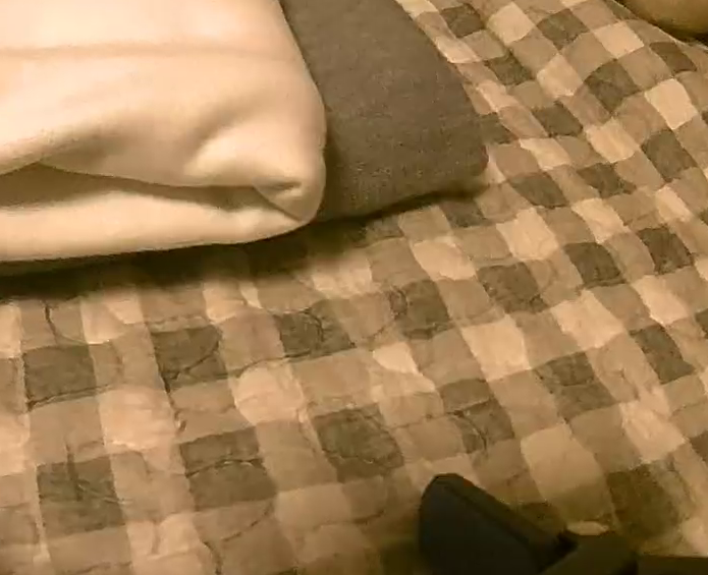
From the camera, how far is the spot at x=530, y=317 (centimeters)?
It's 19.8 centimeters away.
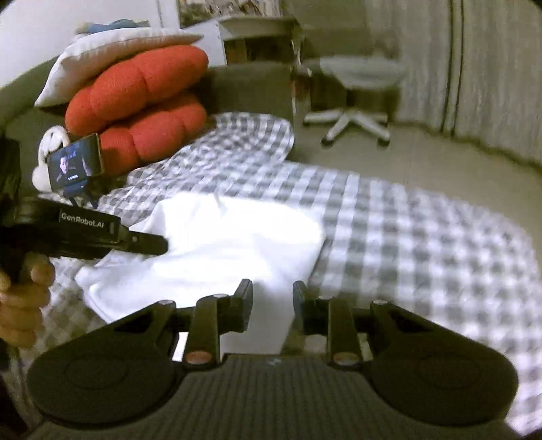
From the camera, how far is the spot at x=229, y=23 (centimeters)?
It's 85.0 centimeters away.
